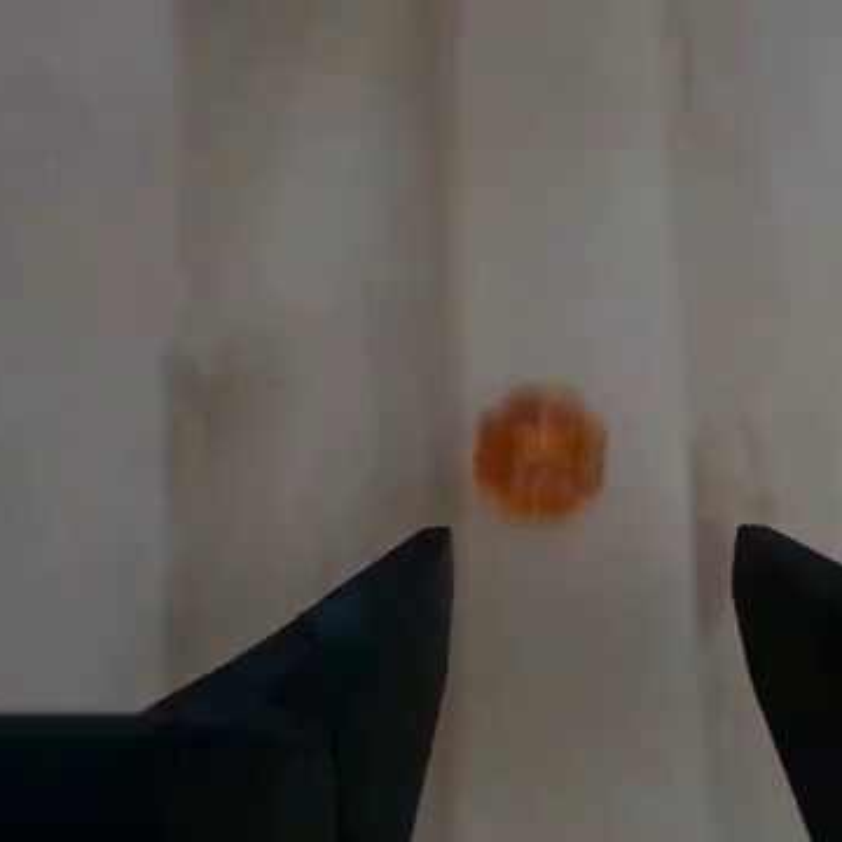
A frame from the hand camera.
> Where is the small orange pumpkin trinket left-right relative to the gripper fingers, and how far?
left: 0.007 m
> Along the approach direction, how far is the small orange pumpkin trinket past the fingertips?
0.029 m
